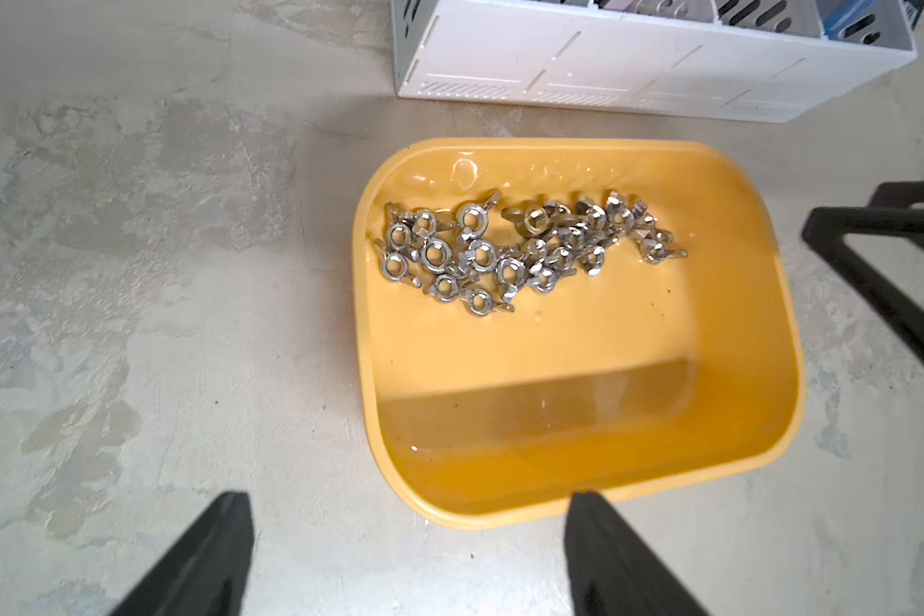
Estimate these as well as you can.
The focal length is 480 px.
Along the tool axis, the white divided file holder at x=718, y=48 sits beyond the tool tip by 22.8 centimeters.
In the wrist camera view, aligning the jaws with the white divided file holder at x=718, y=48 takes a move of 17.3 centimeters right and 5.9 centimeters up.
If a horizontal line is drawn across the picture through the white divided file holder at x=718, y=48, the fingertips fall below it.
